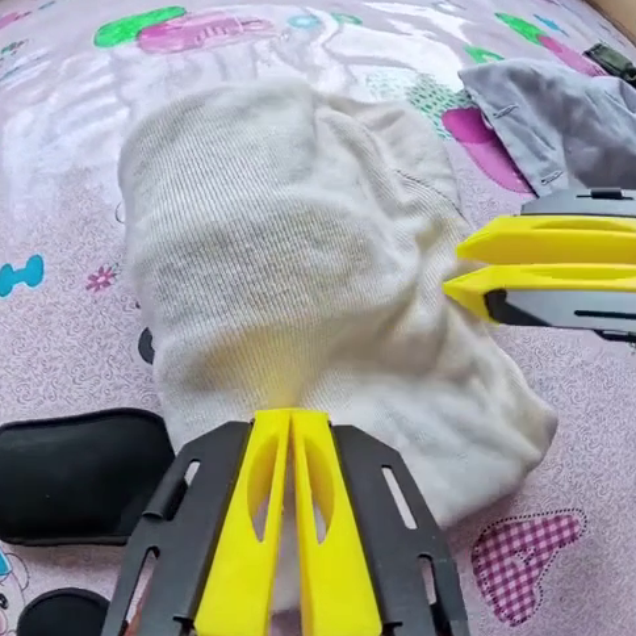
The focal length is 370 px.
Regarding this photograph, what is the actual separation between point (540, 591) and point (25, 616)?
0.382 meters

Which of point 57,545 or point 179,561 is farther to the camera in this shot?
point 57,545

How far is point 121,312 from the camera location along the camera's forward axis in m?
0.256

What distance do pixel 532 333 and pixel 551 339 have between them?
0.068ft

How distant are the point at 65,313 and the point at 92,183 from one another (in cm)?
13.5

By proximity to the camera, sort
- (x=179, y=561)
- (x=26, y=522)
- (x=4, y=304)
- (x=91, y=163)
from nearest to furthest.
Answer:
1. (x=179, y=561)
2. (x=26, y=522)
3. (x=4, y=304)
4. (x=91, y=163)

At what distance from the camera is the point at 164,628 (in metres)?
0.046

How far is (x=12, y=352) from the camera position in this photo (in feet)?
0.767

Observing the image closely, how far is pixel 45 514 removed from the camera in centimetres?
17.0

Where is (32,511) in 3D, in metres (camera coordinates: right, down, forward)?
(-0.185, 0.114, 0.168)

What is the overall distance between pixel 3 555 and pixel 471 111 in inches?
25.17

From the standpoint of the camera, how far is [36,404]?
0.221m

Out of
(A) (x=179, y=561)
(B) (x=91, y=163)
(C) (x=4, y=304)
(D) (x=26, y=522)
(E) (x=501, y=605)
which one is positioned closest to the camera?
(A) (x=179, y=561)

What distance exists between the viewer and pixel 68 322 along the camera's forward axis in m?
0.249

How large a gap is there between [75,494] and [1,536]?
76mm

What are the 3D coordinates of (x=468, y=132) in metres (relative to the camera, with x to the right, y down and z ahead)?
(0.168, -0.215, 0.385)

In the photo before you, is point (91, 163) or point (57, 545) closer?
point (57, 545)

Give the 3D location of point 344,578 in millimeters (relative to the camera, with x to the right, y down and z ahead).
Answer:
(7, 51, 62)

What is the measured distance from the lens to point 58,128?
0.336 metres

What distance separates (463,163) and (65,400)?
1.363 ft

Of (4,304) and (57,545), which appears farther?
(4,304)

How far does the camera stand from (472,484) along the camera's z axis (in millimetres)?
177

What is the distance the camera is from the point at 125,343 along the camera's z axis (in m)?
0.247
